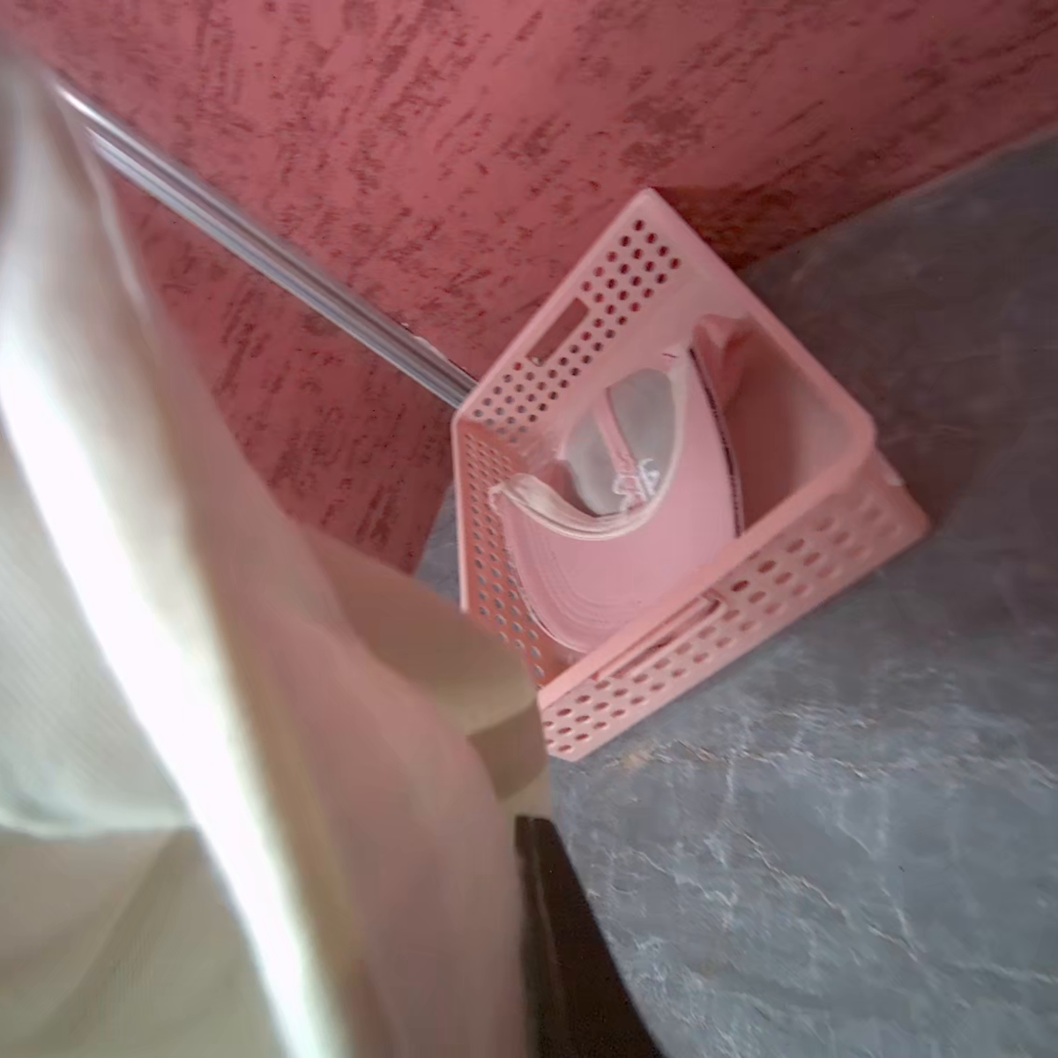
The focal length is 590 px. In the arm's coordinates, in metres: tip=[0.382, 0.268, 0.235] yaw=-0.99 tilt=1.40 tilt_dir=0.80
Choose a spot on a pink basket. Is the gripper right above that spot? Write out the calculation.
Pink basket: pixel (837, 516)
Spot straight below the gripper: (1036, 1040)
Error right in the image ≈ 0.040 m (measured in the arm's xy plane; from this camera angle, the point appears left of the landing spot)
Error up in the image ≈ 0.153 m
Image right, in the arm's axes = (cos(yaw), sin(yaw)) = (cos(-0.99), sin(-0.99)) = (0.549, -0.836)
Image up, in the arm's axes = (-sin(yaw), cos(yaw)) = (0.836, 0.549)
Move = error right * image right + error up * image up = 0.040 * (0.549, -0.836) + 0.153 * (0.836, 0.549) = (0.150, 0.051) m
Target = tip + move = (0.382, 0.268) + (0.150, 0.051) = (0.532, 0.319) m
Distance to move = sqrt(0.150^2 + 0.051^2) = 0.158 m
Lined up (within 0.02 m)? 0.158 >= 0.02, so no
